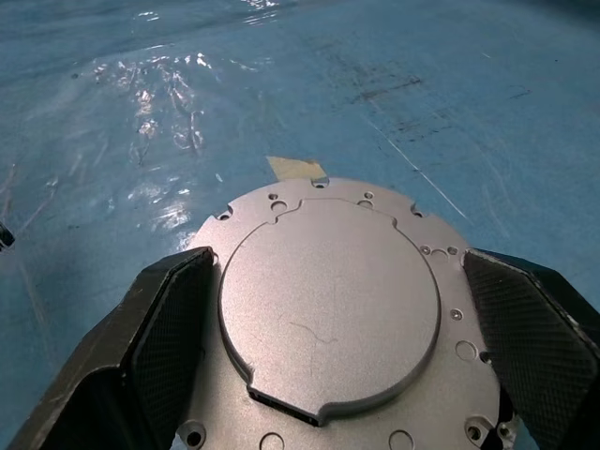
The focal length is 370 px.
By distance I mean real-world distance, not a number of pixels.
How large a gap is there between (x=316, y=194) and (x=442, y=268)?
0.143ft

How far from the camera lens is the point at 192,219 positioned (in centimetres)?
18.1

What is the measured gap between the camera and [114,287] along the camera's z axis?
6.22 inches

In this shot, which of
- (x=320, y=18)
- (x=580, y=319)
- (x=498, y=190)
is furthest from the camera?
(x=320, y=18)

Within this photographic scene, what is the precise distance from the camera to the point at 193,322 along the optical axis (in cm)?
8.2

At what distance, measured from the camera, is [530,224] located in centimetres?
16.7

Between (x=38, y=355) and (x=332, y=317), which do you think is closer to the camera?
(x=332, y=317)

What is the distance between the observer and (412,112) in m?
0.232

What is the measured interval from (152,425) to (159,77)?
281mm

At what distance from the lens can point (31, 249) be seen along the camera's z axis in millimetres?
175

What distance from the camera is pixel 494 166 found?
0.636ft

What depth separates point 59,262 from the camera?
169mm

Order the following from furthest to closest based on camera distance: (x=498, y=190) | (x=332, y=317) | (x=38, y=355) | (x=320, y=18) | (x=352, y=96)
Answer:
(x=320, y=18)
(x=352, y=96)
(x=498, y=190)
(x=38, y=355)
(x=332, y=317)

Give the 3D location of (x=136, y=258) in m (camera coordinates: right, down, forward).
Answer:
(-0.073, 0.015, 0.167)

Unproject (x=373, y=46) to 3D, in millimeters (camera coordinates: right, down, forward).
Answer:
(63, -147, 300)

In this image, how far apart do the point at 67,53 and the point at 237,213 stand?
1.074 ft

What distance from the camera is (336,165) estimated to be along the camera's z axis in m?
0.204

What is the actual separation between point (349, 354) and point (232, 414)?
0.026 meters

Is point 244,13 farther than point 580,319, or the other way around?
point 244,13

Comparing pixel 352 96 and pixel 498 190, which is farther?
pixel 352 96

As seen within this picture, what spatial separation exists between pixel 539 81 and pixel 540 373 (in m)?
0.249

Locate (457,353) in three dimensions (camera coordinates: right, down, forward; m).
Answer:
(0.036, 0.029, 0.082)

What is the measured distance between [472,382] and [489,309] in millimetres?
16
